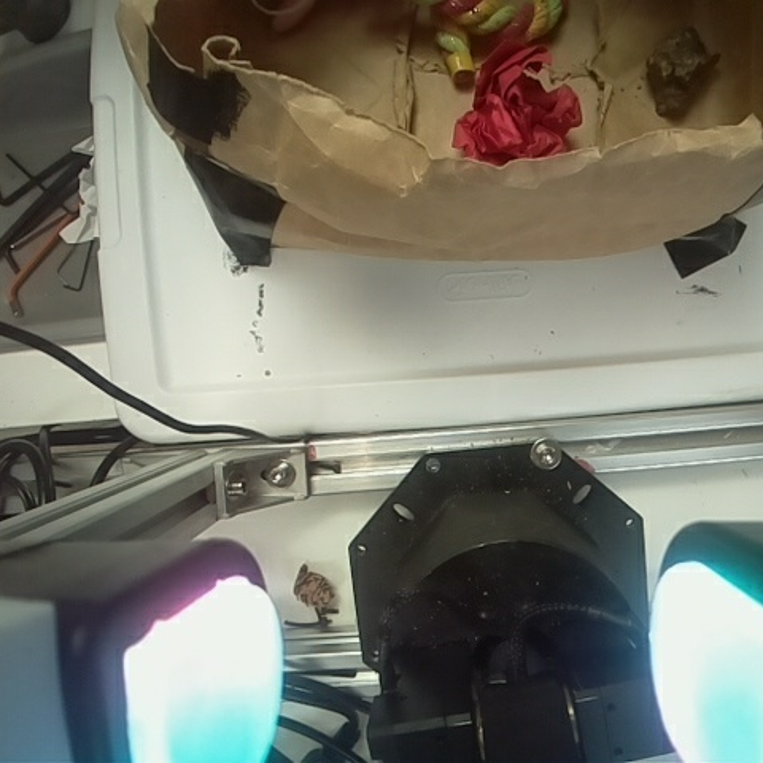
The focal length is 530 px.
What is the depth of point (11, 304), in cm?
31.5
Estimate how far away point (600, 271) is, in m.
0.284
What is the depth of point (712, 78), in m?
0.265
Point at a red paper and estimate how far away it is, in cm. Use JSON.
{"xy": [515, 120], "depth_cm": 24.5}
